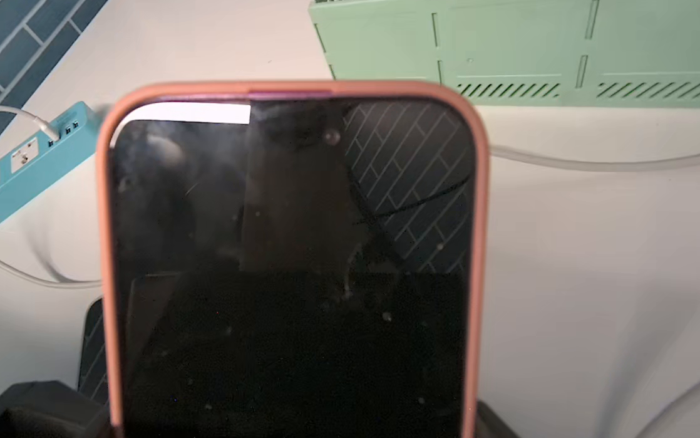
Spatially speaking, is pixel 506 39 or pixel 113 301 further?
pixel 506 39

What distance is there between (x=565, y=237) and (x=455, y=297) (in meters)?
0.198

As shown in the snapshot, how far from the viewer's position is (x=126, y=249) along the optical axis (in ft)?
0.247

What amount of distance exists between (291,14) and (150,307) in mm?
421

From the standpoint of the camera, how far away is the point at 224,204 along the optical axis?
7.7cm

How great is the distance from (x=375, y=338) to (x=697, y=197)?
24.4 centimetres

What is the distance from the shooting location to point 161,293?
0.078m

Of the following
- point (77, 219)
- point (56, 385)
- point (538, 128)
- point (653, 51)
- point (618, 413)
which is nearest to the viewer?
point (56, 385)

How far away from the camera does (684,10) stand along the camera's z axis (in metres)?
0.229

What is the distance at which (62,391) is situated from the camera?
11.9 cm

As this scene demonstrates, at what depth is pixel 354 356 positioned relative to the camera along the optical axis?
0.088 meters

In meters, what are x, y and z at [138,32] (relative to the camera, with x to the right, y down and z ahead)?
(-0.283, -0.231, 0.510)

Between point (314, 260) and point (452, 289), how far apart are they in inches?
1.06

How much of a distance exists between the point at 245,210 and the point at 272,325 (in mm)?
22

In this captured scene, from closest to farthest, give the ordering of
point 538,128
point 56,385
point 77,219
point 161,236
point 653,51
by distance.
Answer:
1. point 161,236
2. point 56,385
3. point 653,51
4. point 538,128
5. point 77,219

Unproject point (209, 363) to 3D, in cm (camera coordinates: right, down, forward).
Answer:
(-2.8, 2.6, 8.1)

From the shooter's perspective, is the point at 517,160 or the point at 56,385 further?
the point at 517,160

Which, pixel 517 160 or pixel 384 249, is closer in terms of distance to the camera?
pixel 384 249

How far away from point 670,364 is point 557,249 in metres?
0.064

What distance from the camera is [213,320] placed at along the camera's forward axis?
3.16 inches

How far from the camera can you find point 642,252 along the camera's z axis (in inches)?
9.76

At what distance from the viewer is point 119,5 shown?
1.873 ft

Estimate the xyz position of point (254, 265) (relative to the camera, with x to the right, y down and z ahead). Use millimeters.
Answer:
(-19, 8, 80)
